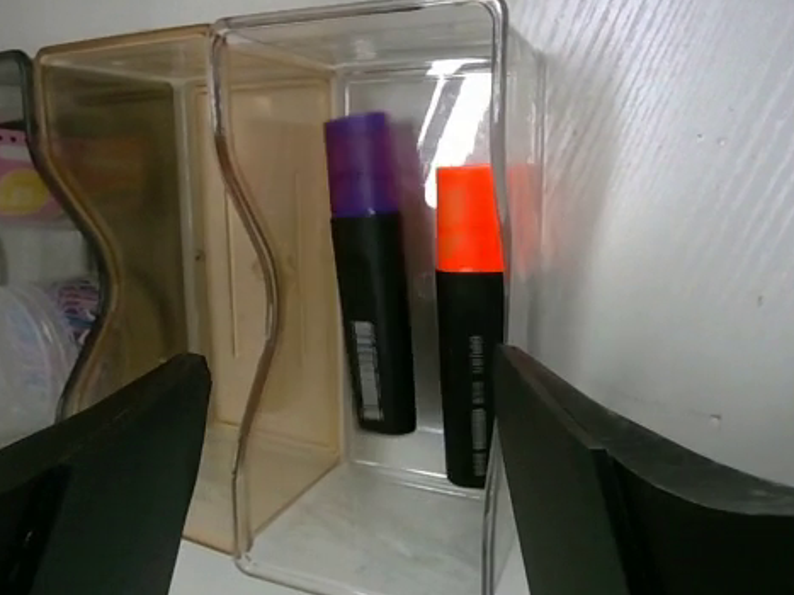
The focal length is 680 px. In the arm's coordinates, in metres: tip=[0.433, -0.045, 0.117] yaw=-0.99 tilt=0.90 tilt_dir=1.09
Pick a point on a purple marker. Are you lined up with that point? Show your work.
Purple marker: pixel (368, 250)
Where the gripper would land if it went straight down: (471, 315)
Gap right in the picture ≈ -0.033 m
Gap up in the picture ≈ 0.019 m
Picture right, in the arm's axes = (cos(yaw), sin(yaw)) = (cos(-0.99), sin(-0.99)) = (0.549, -0.836)
Picture up, in the arm's axes = (-sin(yaw), cos(yaw)) = (0.836, 0.549)
Move = gap right × picture right + gap up × picture up = -0.033 × (0.549, -0.836) + 0.019 × (0.836, 0.549) = (-0.002, 0.038) m
Goal = tip + move = (0.433, -0.045) + (-0.002, 0.038) = (0.431, -0.007) m
Distance to move = √((-0.002)² + 0.038²) = 0.038 m
Lined up (within 0.02 m)? 0.038 ≥ 0.02, so no
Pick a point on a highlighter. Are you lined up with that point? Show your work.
Highlighter: pixel (470, 293)
Where the gripper would land if it went straight down: (471, 315)
Gap right in the picture ≈ 0.000 m
Gap up in the picture ≈ 0.007 m
Picture right, in the arm's axes = (cos(yaw), sin(yaw)) = (cos(-0.99), sin(-0.99)) = (0.549, -0.836)
Picture up, in the arm's axes = (-sin(yaw), cos(yaw)) = (0.836, 0.549)
Move = gap right × picture right + gap up × picture up = 0.000 × (0.549, -0.836) + 0.007 × (0.836, 0.549) = (0.006, 0.004) m
Goal = tip + move = (0.433, -0.045) + (0.006, 0.004) = (0.439, -0.041) m
Distance to move = √(0.006² + 0.004²) = 0.007 m
Lined up (within 0.02 m)? 0.007 < 0.02, so yes
